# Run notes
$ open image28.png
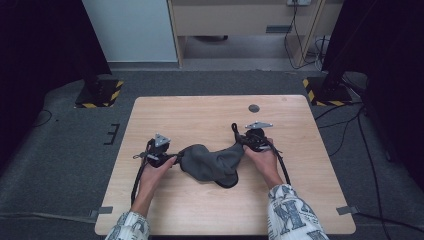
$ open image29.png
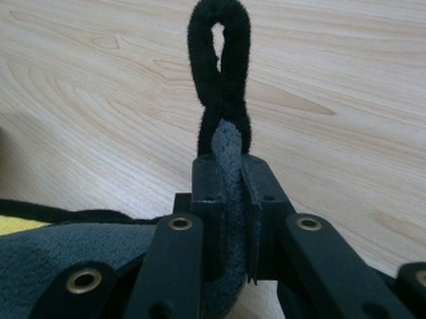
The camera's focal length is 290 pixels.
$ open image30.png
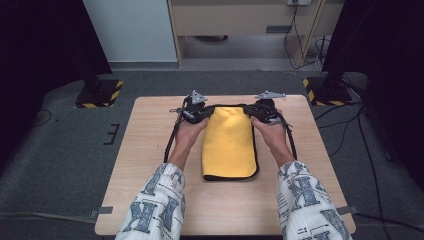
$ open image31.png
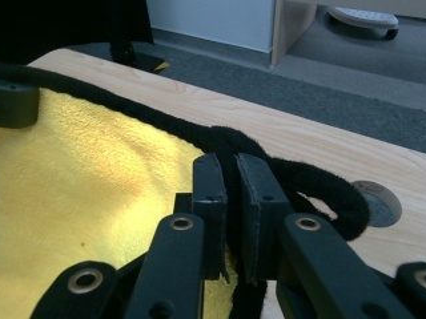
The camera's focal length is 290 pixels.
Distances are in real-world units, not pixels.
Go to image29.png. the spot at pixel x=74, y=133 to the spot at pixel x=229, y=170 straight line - 5.2 inches
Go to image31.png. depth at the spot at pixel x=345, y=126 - 45.5 inches
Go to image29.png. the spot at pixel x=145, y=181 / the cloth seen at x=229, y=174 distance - 3.0 inches
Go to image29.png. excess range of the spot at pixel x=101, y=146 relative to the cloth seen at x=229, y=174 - 3.2 inches
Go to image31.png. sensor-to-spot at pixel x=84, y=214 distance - 6.5 inches
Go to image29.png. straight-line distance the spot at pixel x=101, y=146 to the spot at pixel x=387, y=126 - 6.6 inches
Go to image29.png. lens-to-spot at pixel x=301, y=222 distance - 2.8 inches
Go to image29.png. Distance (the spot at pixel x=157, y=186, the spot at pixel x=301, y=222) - 3.9 inches
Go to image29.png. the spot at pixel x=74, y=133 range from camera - 7.3 inches
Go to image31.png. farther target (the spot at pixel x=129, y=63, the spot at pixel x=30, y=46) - the spot at pixel x=129, y=63
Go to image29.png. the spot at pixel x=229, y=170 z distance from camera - 3.8 inches
